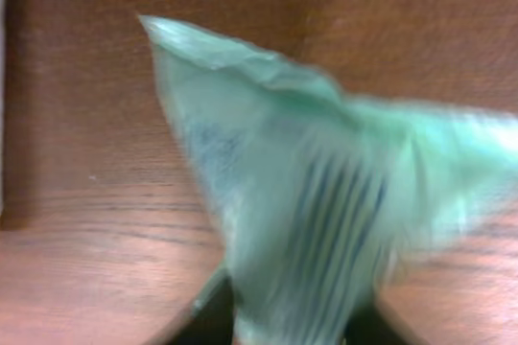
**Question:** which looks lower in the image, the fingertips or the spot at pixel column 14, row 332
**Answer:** The spot at pixel column 14, row 332.

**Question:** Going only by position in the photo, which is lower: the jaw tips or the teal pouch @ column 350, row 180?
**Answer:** The jaw tips.

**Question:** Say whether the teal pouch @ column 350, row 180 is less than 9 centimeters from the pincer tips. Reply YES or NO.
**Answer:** YES.

